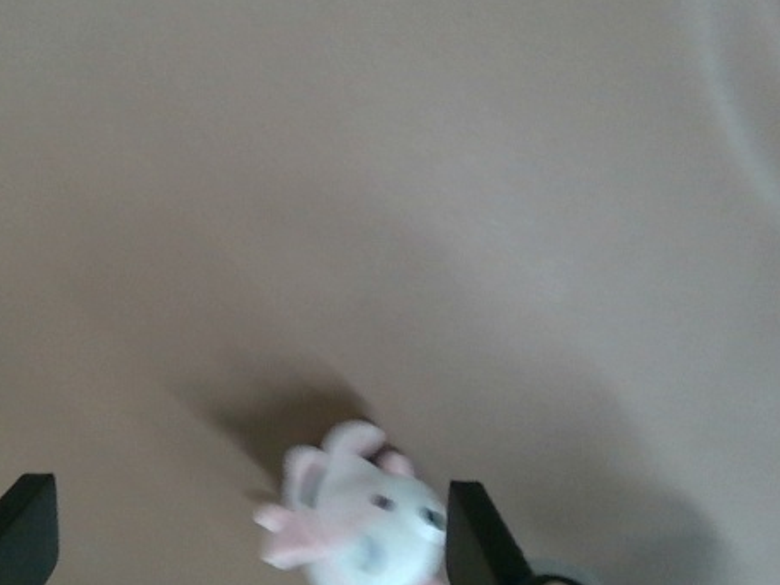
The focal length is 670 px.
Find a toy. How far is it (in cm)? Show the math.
Position in the image: (360, 520)
Opposite edges: (285, 469), (439, 572)
Size in the image = sqrt((439 - 285)^2 + (572 - 469)^2) = 185 px
Real size ≈ 16.0 cm
Depth = focal length * real size / size in the image = 670 * 16.0 / 185 = 57.9 cm
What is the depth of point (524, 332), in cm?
59.7
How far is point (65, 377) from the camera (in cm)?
58.9
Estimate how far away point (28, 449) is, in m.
0.618
